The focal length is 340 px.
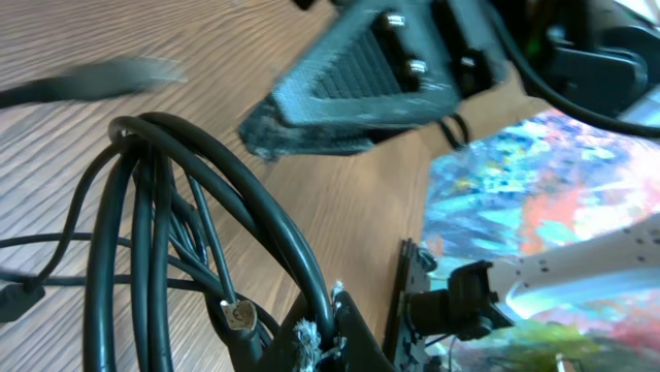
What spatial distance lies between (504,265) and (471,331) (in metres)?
0.093

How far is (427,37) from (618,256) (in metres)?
0.348

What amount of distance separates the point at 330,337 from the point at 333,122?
0.077m

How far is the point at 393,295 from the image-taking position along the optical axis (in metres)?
0.553

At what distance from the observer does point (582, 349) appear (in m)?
1.291

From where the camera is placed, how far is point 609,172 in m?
0.862

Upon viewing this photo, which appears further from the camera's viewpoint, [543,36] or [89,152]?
[89,152]

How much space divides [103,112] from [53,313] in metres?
0.175

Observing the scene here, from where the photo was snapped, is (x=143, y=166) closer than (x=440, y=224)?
Yes

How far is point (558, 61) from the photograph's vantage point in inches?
7.78

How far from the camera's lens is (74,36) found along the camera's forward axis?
311mm

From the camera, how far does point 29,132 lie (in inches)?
10.12

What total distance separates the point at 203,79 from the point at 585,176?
3.191 ft

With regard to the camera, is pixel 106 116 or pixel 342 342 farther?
pixel 106 116

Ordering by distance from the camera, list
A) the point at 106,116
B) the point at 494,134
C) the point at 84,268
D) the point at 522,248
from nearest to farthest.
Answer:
the point at 84,268, the point at 106,116, the point at 494,134, the point at 522,248

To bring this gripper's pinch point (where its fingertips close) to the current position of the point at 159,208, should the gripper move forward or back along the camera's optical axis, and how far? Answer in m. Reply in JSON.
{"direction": "forward", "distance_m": 0.022}

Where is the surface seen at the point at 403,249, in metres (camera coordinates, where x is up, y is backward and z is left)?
(-0.117, -0.627, -0.136)

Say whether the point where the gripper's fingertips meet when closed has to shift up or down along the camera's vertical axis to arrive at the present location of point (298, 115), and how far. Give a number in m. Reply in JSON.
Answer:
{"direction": "up", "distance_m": 0.059}

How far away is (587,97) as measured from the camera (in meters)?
0.208

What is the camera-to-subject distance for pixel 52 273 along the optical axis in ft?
0.776

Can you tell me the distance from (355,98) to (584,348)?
1650 mm

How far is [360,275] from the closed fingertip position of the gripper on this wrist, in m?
0.426

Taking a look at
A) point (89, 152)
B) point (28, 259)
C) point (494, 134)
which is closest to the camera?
point (28, 259)

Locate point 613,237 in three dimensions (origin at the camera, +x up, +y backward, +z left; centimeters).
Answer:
(-5.3, -35.1, -29.8)

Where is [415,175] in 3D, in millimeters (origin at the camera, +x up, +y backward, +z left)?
(28, -820, -205)

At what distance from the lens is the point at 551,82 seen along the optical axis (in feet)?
0.682

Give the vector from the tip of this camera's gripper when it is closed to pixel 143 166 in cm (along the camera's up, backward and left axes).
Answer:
(4.0, -1.9, 6.3)
